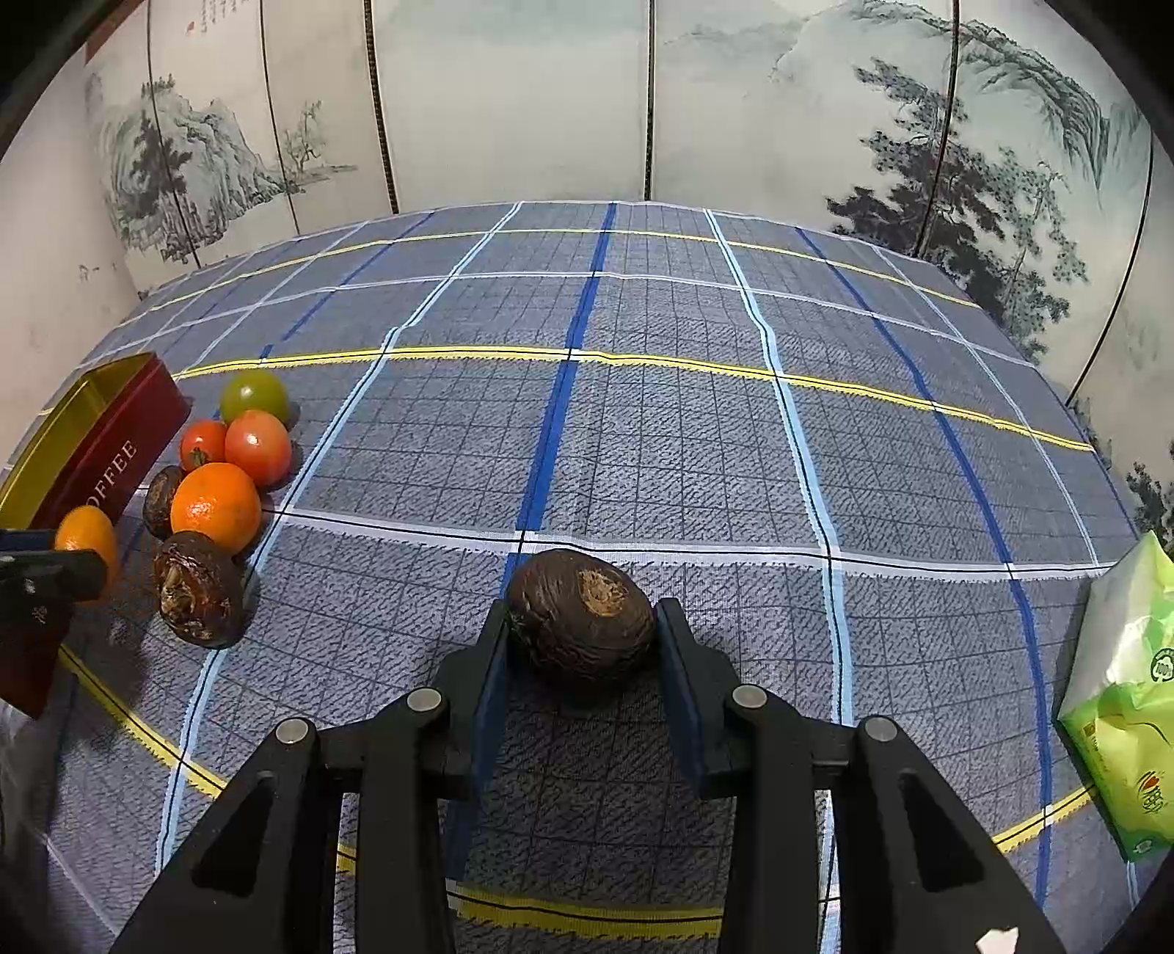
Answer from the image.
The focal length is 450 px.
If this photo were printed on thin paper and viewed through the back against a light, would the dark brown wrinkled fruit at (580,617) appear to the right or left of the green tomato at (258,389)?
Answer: left
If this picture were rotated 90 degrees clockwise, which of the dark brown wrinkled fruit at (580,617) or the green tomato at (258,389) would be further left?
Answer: the dark brown wrinkled fruit
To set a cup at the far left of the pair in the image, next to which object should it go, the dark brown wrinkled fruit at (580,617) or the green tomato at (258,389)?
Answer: the green tomato
